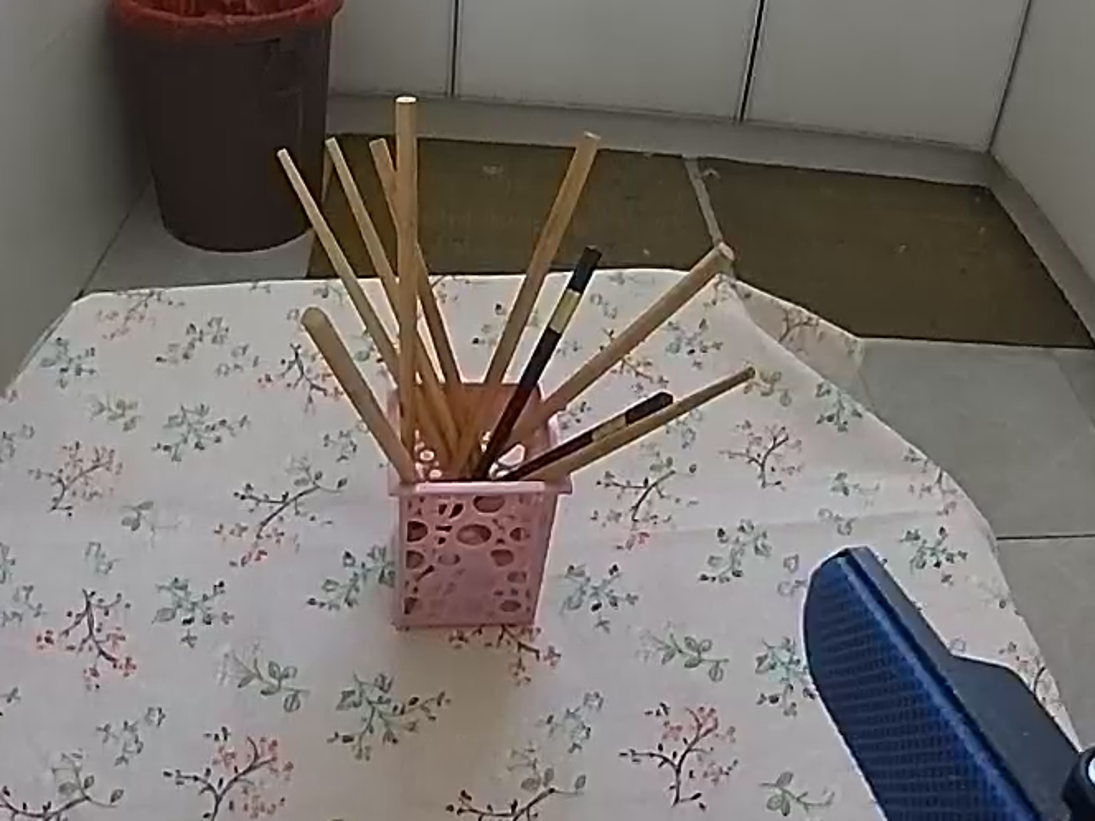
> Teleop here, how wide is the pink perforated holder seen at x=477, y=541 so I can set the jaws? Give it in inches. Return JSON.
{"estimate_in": 2.7}
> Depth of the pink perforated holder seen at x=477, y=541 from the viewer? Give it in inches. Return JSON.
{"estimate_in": 17.2}
